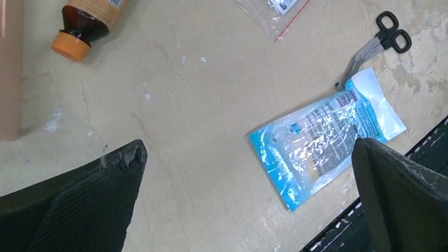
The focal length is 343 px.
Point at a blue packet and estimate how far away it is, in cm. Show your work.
Position in the image: (330, 137)
Endpoints: (310, 105), (347, 168)
Apparent size = √((347 - 310)² + (168 - 105)²) = 73 px
Actual size ≈ 8.4 cm
Distance from the camera = focal length · actual size / apparent size = 343 · 8.4 / 73 = 39.5 cm
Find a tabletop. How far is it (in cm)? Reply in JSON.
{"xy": [194, 126], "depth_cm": 35.9}
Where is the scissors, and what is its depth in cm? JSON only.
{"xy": [377, 50], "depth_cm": 45.4}
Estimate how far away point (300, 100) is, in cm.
40.5
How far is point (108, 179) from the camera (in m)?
0.113
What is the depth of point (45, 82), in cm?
32.3
